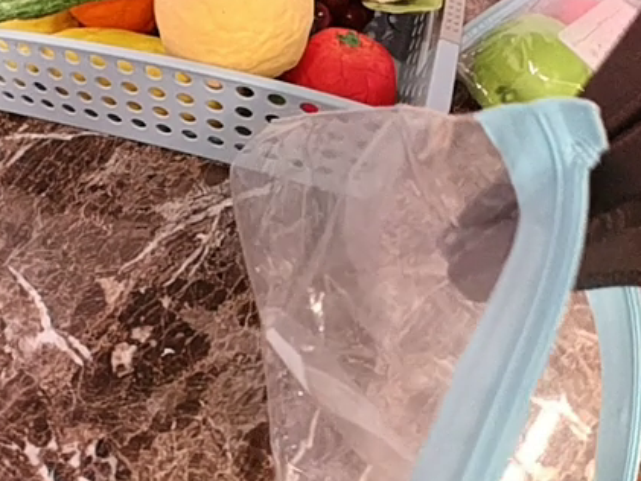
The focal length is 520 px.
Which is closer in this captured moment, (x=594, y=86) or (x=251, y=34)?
(x=594, y=86)

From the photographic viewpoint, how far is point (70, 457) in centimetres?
21.2

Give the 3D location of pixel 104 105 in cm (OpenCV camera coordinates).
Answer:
(-11.5, -7.2, 25.6)

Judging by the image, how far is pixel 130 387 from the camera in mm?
231

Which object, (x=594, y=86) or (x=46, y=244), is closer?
(x=594, y=86)

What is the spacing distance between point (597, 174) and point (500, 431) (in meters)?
0.040

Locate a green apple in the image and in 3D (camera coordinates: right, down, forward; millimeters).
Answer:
[524,61], at (114, -104, 272)

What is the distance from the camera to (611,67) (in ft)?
0.232

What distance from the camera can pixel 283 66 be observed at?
230mm

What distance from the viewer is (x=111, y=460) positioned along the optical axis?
0.215 meters

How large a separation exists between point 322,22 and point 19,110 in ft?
0.619

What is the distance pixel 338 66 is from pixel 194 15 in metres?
0.076

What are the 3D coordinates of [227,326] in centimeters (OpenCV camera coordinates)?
(-4.6, 4.2, 25.2)

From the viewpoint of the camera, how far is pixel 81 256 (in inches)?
10.04

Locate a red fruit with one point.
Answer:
(344, 64)

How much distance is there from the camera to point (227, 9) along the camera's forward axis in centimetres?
19.7

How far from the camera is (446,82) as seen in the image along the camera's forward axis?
0.229 meters

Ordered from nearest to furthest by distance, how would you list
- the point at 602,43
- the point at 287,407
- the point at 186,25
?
the point at 186,25, the point at 287,407, the point at 602,43

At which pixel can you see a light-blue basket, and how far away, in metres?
[122, 84], 0.237 metres
